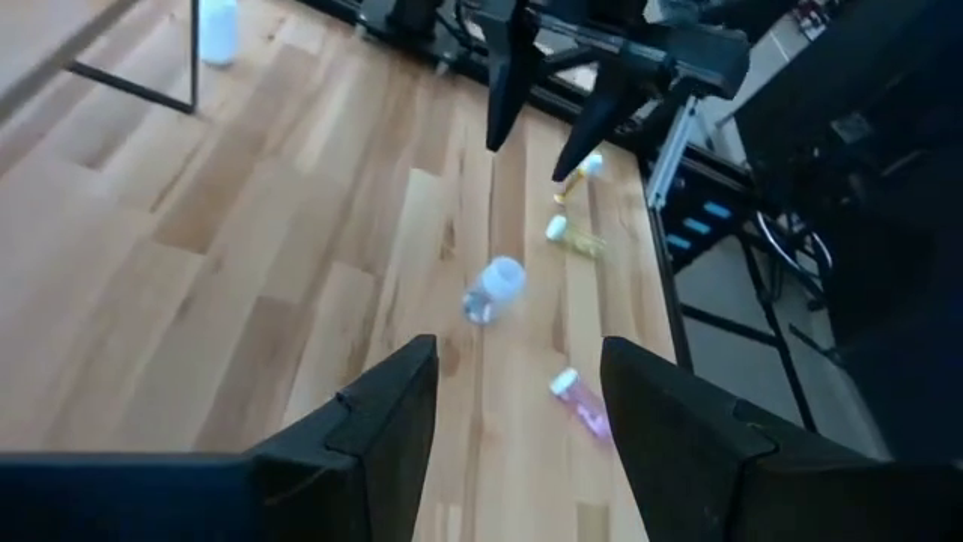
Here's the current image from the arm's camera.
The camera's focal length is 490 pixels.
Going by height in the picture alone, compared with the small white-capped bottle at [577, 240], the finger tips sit lower.
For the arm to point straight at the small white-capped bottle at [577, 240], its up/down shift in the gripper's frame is 9 centimetres down.
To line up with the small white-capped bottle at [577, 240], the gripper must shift right.
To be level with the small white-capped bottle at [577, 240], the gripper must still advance 43 centimetres.
